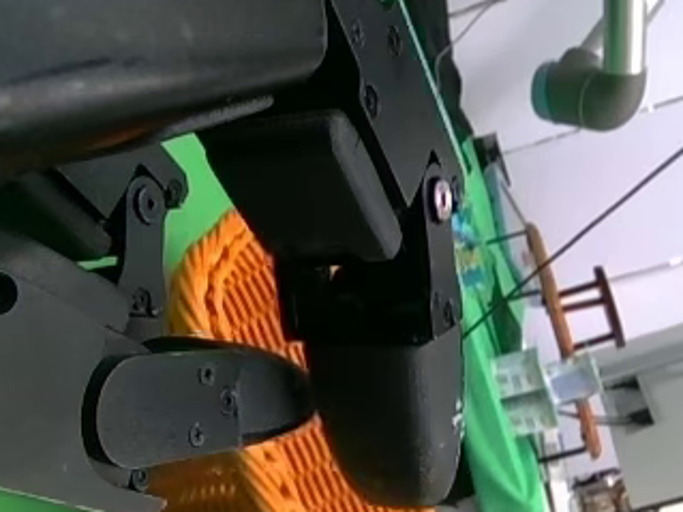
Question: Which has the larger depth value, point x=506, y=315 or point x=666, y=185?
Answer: Point x=666, y=185.

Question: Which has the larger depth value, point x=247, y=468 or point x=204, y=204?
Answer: Point x=204, y=204.

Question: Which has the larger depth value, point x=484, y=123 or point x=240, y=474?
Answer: Point x=484, y=123.

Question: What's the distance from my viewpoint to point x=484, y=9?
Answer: 1.77 m.

